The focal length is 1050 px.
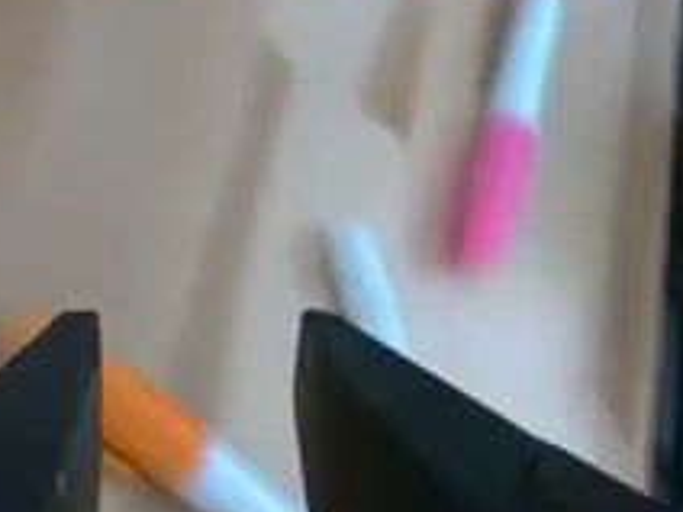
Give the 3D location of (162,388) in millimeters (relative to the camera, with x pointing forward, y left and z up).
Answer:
(186, 32, -24)

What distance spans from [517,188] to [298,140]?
0.187ft

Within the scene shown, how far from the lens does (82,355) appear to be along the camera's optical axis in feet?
0.300

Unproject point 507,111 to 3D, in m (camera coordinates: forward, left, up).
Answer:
(0.256, -0.037, 0.034)

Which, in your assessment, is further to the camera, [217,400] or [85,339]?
[217,400]

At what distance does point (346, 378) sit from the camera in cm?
9.2

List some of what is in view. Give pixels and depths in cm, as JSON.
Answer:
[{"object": "orange-capped white marker", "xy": [172, 471], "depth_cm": 17.6}, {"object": "pink-capped white marker", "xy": [500, 159], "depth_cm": 24.9}]

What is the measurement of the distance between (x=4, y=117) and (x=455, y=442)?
11.9 cm

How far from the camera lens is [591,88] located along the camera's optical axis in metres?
0.298

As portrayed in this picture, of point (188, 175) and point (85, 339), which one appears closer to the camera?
point (85, 339)

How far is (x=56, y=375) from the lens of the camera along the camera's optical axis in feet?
0.283

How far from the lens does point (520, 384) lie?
0.834 feet

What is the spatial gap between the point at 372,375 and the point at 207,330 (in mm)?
106

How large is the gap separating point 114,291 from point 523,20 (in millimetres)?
140

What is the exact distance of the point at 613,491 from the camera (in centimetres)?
7.5

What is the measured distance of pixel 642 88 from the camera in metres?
0.316

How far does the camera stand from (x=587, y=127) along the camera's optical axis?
11.59 inches

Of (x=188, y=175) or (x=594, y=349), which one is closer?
(x=188, y=175)
